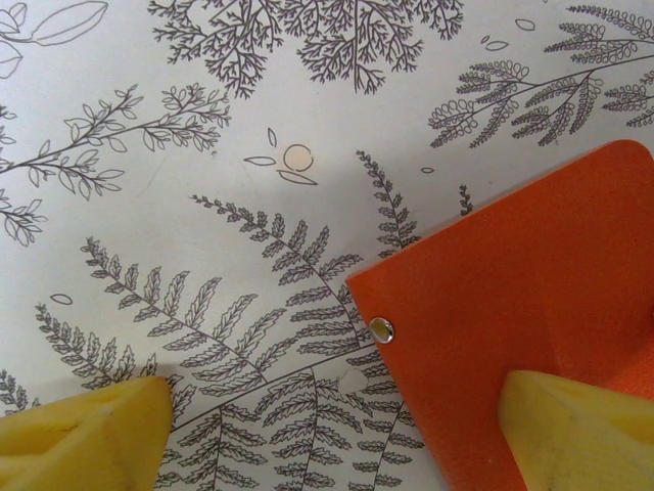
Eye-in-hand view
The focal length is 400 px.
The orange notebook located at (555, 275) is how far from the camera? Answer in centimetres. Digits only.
9.3
